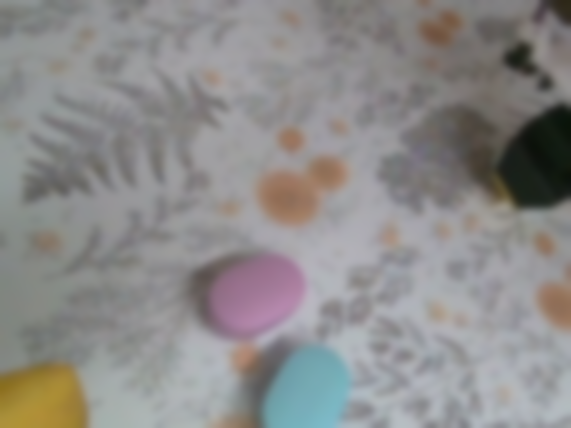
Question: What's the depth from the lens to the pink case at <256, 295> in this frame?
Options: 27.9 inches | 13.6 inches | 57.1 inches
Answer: 13.6 inches

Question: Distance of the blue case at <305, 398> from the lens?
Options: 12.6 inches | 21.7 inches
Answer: 12.6 inches

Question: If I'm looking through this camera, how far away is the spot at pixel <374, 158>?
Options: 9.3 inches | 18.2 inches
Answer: 18.2 inches

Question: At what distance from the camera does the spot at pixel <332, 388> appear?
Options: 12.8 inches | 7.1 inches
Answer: 12.8 inches

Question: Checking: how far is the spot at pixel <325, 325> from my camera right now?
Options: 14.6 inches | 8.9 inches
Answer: 14.6 inches

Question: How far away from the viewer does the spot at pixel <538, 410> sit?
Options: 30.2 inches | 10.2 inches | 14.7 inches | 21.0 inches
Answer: 14.7 inches

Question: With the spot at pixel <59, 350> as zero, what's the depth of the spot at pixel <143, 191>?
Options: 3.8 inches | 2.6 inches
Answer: 2.6 inches

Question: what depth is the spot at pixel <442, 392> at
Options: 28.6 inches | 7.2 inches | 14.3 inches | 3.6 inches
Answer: 14.3 inches

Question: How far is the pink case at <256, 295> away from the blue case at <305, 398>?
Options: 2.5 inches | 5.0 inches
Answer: 2.5 inches

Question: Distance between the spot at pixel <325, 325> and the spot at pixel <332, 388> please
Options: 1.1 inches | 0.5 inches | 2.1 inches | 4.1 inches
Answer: 2.1 inches

